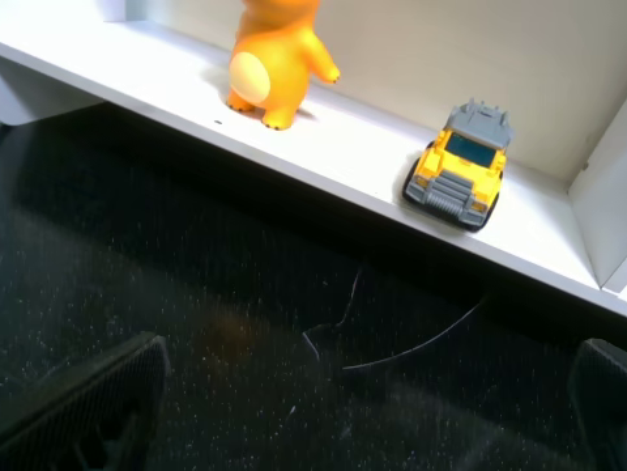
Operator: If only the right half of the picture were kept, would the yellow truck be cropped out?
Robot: No.
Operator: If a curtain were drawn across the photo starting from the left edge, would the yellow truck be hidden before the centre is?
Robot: No.
